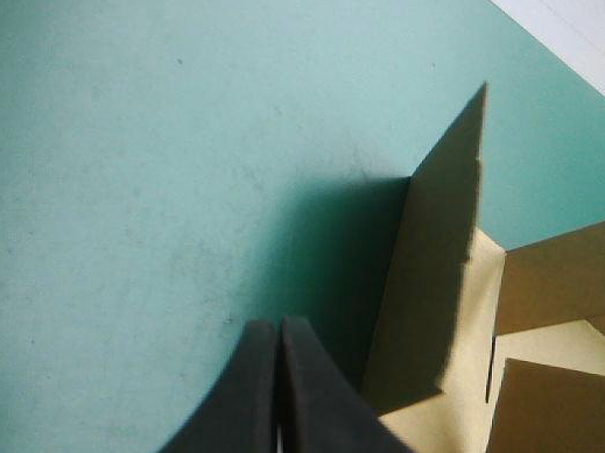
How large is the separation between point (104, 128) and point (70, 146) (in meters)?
0.019

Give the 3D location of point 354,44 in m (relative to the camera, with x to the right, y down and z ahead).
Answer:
(0.034, -0.118, 0.374)

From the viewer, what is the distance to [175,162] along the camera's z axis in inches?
11.17

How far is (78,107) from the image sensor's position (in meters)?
0.267

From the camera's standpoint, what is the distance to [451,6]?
1.485 ft

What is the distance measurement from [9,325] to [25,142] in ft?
0.263

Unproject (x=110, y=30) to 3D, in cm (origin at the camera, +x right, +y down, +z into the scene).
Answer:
(-9.6, -9.8, 28.2)

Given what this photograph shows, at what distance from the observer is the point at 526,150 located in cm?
44.9

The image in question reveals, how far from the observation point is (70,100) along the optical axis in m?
0.265

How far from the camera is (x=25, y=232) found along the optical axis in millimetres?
238

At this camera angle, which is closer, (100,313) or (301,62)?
(100,313)

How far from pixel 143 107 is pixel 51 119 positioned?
1.73 inches

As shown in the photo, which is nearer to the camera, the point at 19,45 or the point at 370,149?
the point at 19,45

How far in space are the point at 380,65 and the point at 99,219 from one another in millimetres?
217

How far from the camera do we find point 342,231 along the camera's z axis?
0.326 meters

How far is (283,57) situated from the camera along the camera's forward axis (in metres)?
0.335

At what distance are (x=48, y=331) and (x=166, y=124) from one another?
0.374ft

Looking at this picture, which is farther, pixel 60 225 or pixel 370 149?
pixel 370 149

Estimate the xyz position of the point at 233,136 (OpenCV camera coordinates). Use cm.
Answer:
(-3.7, -4.8, 30.4)

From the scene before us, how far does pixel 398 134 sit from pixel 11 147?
230 millimetres

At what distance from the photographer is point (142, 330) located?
0.256m
